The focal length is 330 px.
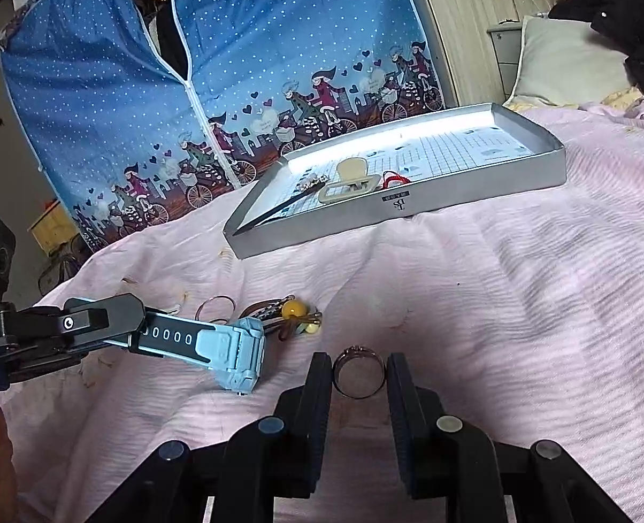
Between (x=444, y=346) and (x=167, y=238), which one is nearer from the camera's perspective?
(x=444, y=346)

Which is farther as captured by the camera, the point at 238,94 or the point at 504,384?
the point at 238,94

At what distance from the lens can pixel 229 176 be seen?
107.2 cm

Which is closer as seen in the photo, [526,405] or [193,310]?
[526,405]

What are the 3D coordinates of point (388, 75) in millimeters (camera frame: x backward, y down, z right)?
(-934, -609, 198)

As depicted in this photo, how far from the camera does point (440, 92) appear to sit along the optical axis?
102.5cm

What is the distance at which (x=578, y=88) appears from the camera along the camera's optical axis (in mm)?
451

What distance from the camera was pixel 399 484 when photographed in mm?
113

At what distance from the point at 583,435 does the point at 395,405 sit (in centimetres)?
9.5

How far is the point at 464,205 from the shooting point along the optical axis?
0.878 feet

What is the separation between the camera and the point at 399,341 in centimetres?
18.6

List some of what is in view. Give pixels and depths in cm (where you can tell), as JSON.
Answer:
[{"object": "small silver ring", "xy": [360, 371]}, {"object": "blue fabric wardrobe", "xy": [213, 46], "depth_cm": 85.8}, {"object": "watch", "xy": [224, 348], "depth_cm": 16.0}, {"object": "tray", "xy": [470, 190], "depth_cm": 25.8}]

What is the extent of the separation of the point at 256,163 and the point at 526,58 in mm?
868

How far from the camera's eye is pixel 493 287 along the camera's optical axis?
0.190 meters

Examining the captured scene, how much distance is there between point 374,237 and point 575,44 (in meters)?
0.726

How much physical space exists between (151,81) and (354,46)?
0.668m

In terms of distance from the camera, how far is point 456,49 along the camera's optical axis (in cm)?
93.3

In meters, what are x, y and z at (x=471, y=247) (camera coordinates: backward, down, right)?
(-0.227, -0.011, 0.110)
